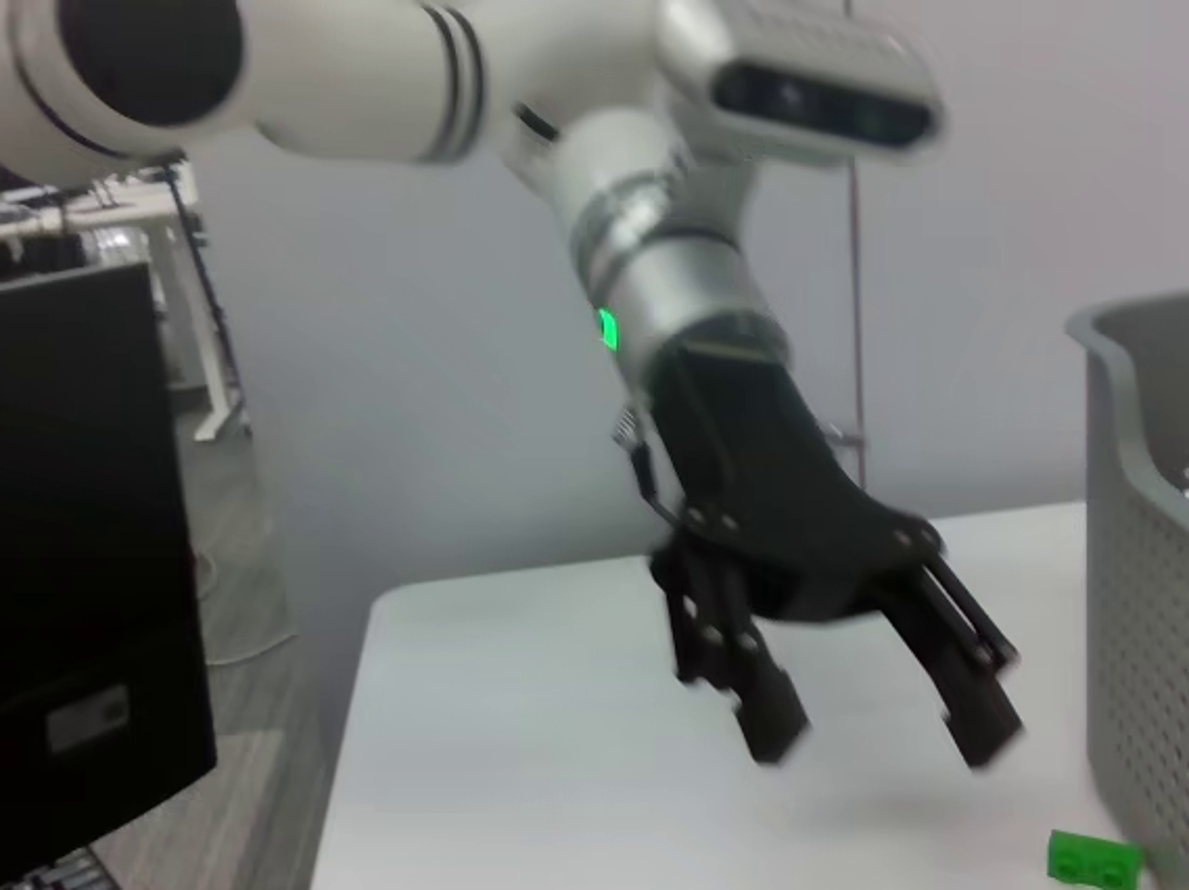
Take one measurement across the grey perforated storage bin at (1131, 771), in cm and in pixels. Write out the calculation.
True size ~ 20.7 cm
Edge pixels: (1128, 303), (1128, 836)
Size in the image = 836 - 303 = 533 px
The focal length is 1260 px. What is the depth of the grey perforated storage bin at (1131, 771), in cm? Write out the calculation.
Depth = focal length * true size / size in the image = 1260 * 20.7 / 533 = 48.9 cm
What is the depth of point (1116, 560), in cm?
47.8
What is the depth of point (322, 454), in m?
0.830
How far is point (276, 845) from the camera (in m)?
1.784
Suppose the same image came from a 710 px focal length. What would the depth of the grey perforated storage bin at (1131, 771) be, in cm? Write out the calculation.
Depth = focal length * true size / size in the image = 710 * 20.7 / 533 = 27.6 cm
